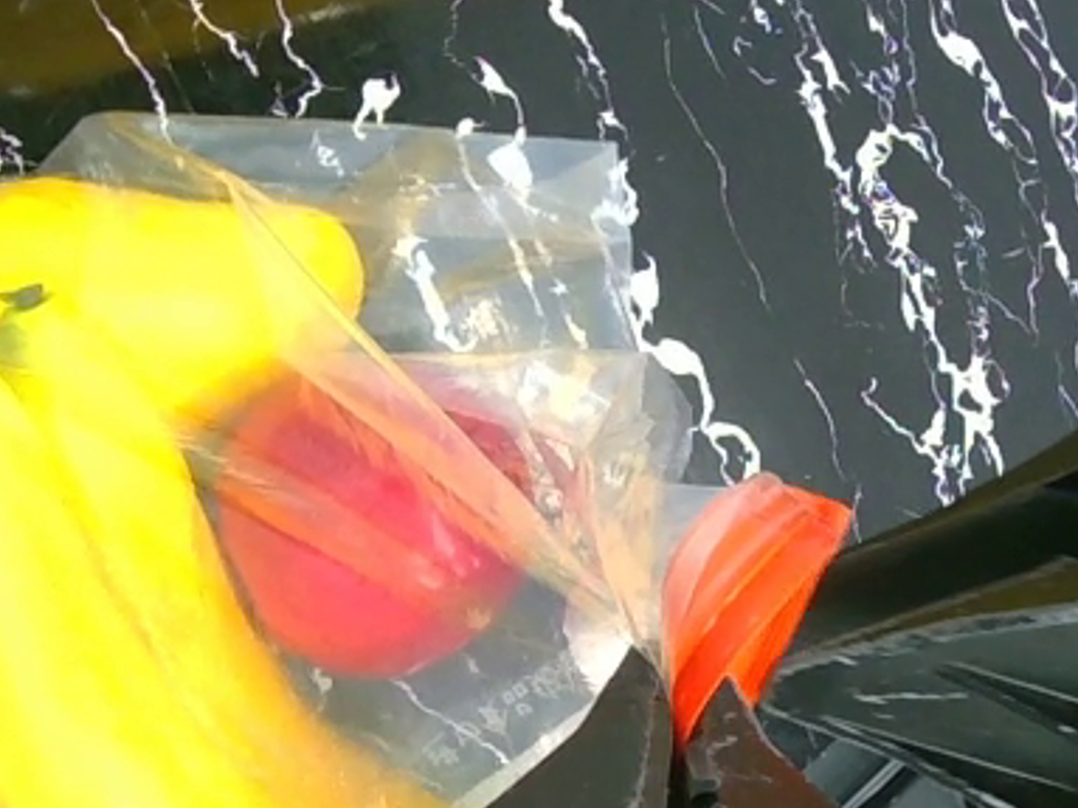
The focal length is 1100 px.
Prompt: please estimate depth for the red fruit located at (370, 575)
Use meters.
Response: Roughly 0.248 meters from the viewpoint.

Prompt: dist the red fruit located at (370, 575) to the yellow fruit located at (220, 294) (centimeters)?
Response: The distance is about 7.5 centimeters.

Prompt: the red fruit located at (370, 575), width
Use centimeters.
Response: I'd say 4.8 centimeters.

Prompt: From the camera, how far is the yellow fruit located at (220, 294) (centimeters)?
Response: It's roughly 25.4 centimeters from the lens.

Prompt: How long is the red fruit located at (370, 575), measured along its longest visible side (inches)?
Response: Probably 2.9 inches.

